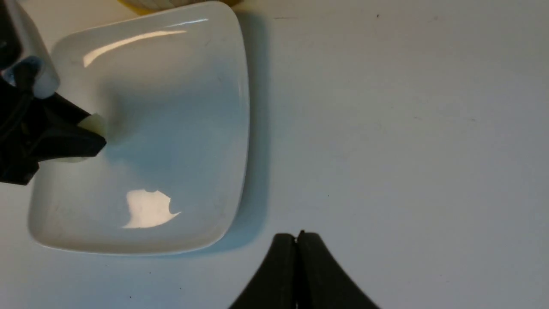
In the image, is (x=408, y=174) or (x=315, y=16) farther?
(x=315, y=16)

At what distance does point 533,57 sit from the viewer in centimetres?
29.6

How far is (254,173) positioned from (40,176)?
9.40 inches

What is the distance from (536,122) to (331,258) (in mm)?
263

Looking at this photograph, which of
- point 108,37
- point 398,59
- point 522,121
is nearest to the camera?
point 522,121

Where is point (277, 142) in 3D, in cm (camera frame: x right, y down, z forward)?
(-0.4, -1.7, 34.5)

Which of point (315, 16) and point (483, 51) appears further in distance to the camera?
point (315, 16)

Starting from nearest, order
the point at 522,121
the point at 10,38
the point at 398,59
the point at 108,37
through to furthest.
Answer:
the point at 10,38, the point at 522,121, the point at 398,59, the point at 108,37

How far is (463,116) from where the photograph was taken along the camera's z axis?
303mm

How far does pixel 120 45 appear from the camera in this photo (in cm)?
41.6

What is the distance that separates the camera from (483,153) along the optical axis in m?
0.294

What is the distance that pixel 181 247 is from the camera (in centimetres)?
34.7

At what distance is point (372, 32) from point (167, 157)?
0.722 feet

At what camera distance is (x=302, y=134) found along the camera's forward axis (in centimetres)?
34.0

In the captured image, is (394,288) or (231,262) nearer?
(394,288)

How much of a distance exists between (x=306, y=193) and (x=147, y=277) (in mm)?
168

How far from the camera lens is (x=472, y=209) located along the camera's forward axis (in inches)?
11.36

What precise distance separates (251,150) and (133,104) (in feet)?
0.465

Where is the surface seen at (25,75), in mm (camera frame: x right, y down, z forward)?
(-174, -58, 264)

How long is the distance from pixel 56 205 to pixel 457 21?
0.417 m

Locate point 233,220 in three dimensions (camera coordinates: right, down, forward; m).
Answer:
(-0.043, 0.050, 0.334)

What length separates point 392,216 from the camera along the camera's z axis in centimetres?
30.4

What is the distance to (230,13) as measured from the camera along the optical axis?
1.176 feet
